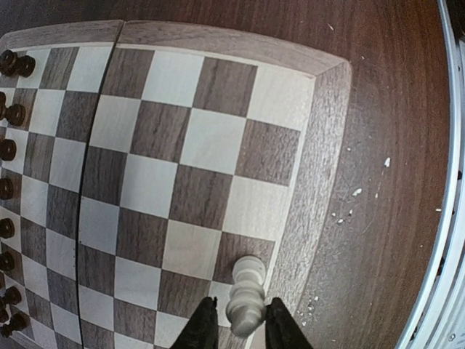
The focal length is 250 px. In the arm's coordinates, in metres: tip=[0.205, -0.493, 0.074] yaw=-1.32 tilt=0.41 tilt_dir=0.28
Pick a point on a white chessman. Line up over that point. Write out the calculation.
White chessman: at (247, 291)
Going straight down, the gripper lands at: (241, 308)
Error right in the picture ≈ 0.002 m
Error up in the picture ≈ 0.009 m
Picture right, in the arm's axes = (cos(yaw), sin(yaw)) = (cos(-1.32), sin(-1.32)) = (0.248, -0.969)
Picture up, in the arm's axes = (-sin(yaw), cos(yaw)) = (0.969, 0.248)
Move = error right × picture right + error up × picture up = 0.002 × (0.248, -0.969) + 0.009 × (0.969, 0.248) = (0.009, 0.000) m
New position = tip + move = (0.205, -0.493) + (0.009, 0.000) = (0.214, -0.493) m
Length of the move = √(0.009² + 0.000²) = 0.009 m
Already lined up (within 0.02 m)? 0.009 < 0.02, so yes
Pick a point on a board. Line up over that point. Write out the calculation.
Board: at (320, 182)
Going straight down, the gripper lands at: (241, 308)
Error right in the picture ≈ 0.041 m
Error up in the picture ≈ 0.052 m
Picture right, in the arm's axes = (cos(yaw), sin(yaw)) = (cos(-1.32), sin(-1.32)) = (0.248, -0.969)
Picture up, in the arm's axes = (-sin(yaw), cos(yaw)) = (0.969, 0.248)
Move = error right × picture right + error up × picture up = 0.041 × (0.248, -0.969) + 0.052 × (0.969, 0.248) = (0.061, -0.027) m
New position = tip + move = (0.205, -0.493) + (0.061, -0.027) = (0.266, -0.520) m
Length of the move = √(0.061² + (-0.027)²) = 0.067 m
Already lined up (within 0.02 m)? 0.067 ≥ 0.02, so no
